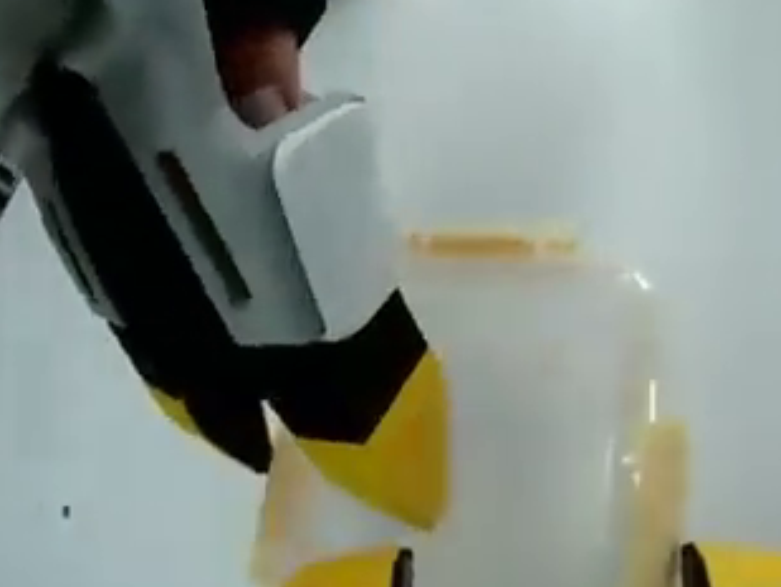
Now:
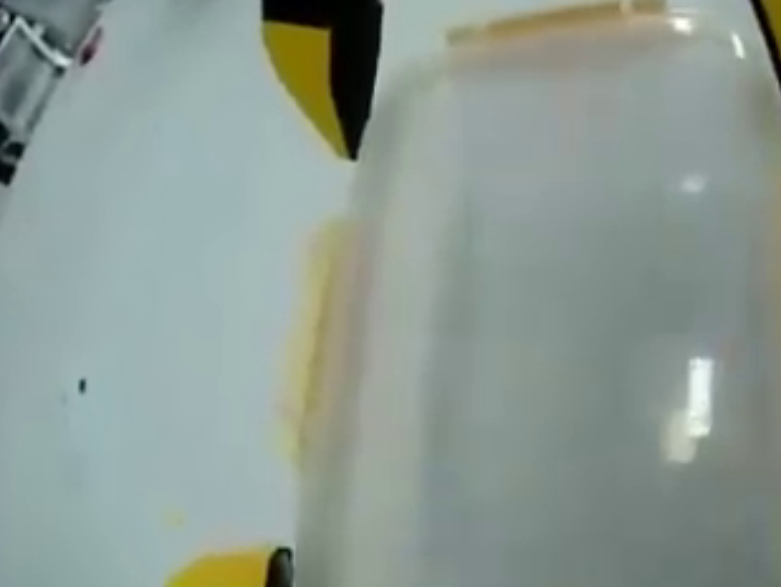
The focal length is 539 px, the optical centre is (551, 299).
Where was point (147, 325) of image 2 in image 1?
[131, 474]
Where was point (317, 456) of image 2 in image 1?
out of view
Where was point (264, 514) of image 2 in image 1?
out of view
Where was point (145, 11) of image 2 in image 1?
hidden
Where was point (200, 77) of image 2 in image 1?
hidden
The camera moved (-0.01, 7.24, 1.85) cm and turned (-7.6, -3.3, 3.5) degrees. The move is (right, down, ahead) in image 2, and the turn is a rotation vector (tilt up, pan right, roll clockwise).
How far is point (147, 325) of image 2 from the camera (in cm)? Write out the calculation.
In image 1: (131, 474)
Lens distortion: too large to triangulate
Depth: about 24.6 cm
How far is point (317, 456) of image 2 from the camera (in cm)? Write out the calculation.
In image 1: out of view, so can't triangulate
Depth: about 18.1 cm
